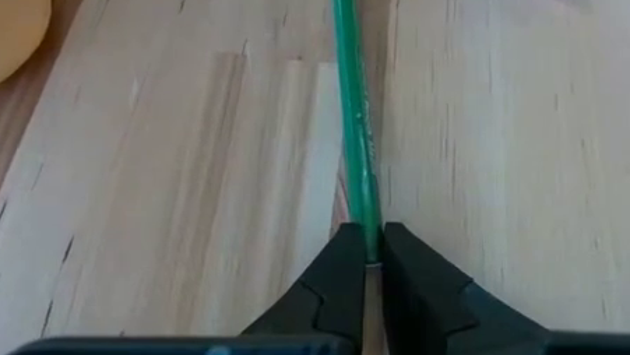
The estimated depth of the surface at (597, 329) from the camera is 3 inches.
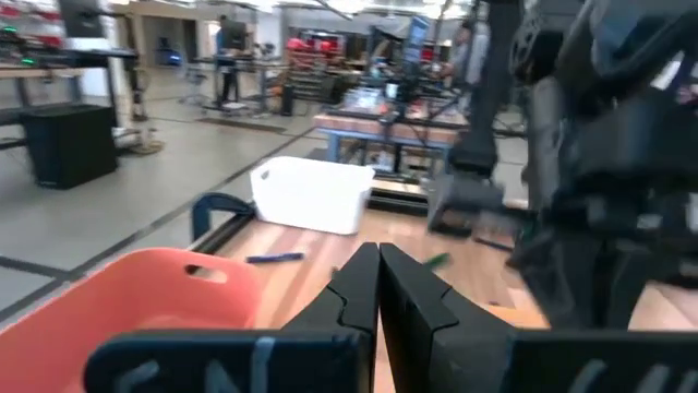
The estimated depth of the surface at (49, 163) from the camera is 103 inches.
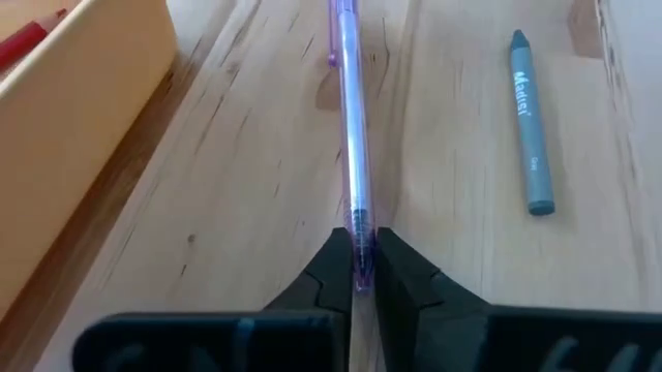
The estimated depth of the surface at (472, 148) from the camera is 4 inches.
